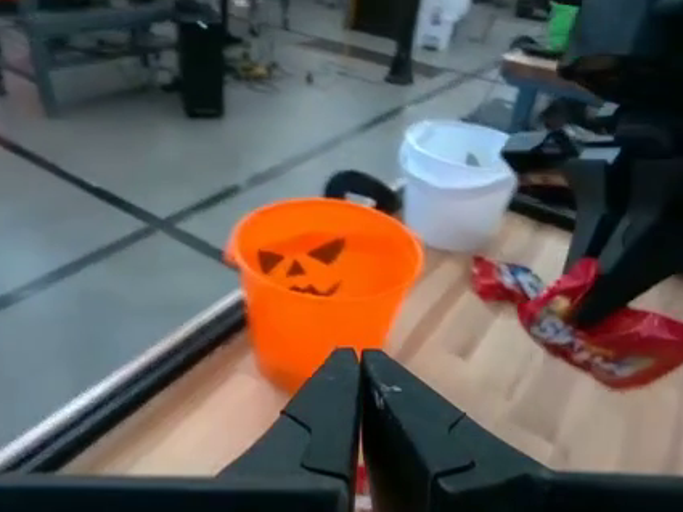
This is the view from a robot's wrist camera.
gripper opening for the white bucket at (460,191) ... 12 cm
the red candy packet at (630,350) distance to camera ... 23 cm
